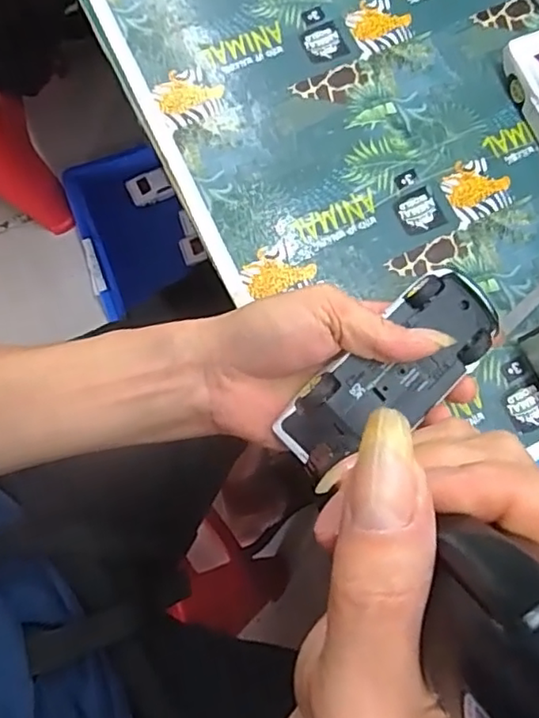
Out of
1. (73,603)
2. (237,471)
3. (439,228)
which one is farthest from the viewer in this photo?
(237,471)

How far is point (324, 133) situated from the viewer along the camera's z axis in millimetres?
390

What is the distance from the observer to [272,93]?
1.302 ft

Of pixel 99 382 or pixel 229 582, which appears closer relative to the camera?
pixel 99 382

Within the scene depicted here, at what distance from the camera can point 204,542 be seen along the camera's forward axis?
77.7 centimetres

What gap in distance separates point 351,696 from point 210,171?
1.083 feet

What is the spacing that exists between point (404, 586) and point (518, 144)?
0.352 m

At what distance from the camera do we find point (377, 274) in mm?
372

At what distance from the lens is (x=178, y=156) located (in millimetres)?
394

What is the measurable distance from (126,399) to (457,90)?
29.6 cm

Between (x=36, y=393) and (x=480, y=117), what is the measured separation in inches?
12.74

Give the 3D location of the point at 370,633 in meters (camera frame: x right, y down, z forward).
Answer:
(0.021, 0.055, 0.124)

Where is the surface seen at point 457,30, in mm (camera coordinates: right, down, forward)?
(134, -234, 399)

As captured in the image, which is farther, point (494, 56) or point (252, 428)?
point (494, 56)

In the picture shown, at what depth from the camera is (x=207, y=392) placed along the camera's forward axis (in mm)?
309

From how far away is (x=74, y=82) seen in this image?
1245 mm

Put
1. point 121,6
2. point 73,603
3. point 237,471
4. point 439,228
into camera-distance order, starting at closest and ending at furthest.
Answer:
point 439,228, point 121,6, point 73,603, point 237,471

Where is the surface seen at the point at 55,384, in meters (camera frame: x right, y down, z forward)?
(-0.107, 0.012, 0.323)

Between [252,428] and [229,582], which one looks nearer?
[252,428]

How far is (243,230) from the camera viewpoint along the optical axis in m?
0.381

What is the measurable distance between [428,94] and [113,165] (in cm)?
86.1

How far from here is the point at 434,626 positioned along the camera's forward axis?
124mm

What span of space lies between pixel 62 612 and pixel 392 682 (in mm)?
378
